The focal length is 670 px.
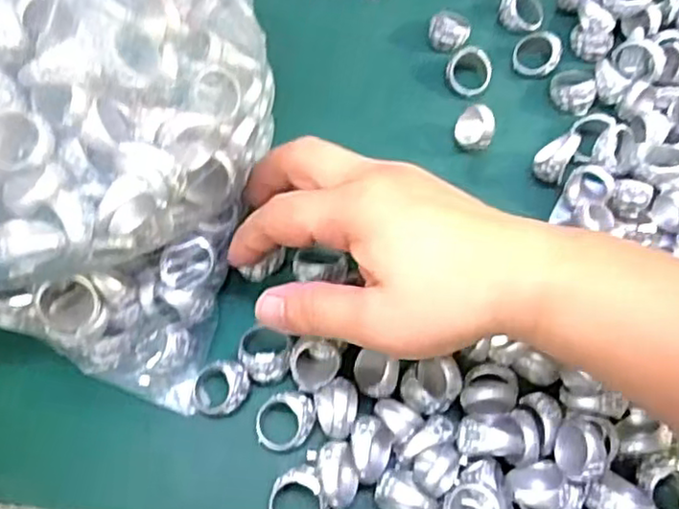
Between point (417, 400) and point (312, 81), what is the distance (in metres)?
0.181

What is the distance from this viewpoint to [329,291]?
0.819ft

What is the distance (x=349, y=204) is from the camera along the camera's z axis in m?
0.243

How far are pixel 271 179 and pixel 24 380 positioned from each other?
0.137 m

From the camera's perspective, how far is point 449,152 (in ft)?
1.155

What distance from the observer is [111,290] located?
28.1 cm

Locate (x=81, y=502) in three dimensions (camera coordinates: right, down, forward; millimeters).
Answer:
(-104, 101, 278)

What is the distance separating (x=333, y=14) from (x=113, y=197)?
0.210 meters

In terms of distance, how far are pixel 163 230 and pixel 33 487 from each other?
0.118 meters

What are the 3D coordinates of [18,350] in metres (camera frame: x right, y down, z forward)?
(-0.140, 0.042, 0.300)

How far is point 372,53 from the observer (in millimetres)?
378

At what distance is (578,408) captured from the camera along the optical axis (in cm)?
27.3

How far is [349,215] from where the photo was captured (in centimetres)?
24.1

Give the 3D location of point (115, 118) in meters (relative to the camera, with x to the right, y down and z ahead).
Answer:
(-0.086, -0.053, 0.262)

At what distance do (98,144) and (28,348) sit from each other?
109mm

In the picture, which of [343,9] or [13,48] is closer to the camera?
[13,48]

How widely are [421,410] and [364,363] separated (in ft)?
0.103

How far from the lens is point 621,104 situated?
351 mm

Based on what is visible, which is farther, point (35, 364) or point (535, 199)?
point (535, 199)

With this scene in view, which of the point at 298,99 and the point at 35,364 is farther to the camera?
the point at 298,99

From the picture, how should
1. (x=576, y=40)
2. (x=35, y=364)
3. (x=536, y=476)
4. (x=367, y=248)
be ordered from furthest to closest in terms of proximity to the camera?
(x=576, y=40), (x=35, y=364), (x=536, y=476), (x=367, y=248)

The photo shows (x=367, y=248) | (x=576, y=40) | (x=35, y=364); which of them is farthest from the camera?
(x=576, y=40)

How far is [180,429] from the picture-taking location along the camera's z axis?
0.290 metres
